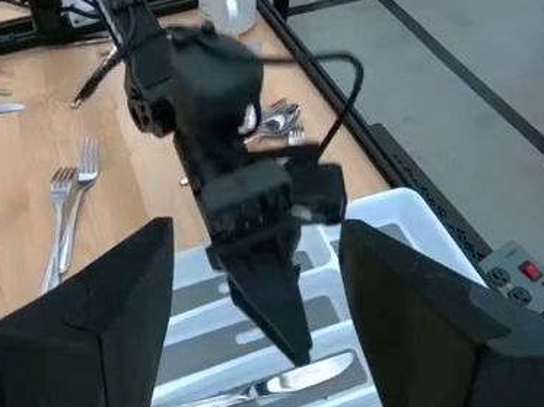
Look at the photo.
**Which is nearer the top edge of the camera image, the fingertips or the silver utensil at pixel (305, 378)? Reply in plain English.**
The fingertips are closer to the top edge than the silver utensil at pixel (305, 378).

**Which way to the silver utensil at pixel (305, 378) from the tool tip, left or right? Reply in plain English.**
Compared with the jaws, the silver utensil at pixel (305, 378) is off to the right.

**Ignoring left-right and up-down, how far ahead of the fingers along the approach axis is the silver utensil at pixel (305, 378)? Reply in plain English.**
Counting only the direction the gripper points, the silver utensil at pixel (305, 378) is ahead of the jaw tips by 254 millimetres.

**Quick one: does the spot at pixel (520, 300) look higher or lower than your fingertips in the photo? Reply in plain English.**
In the photo, the spot at pixel (520, 300) appears lower than the fingertips.

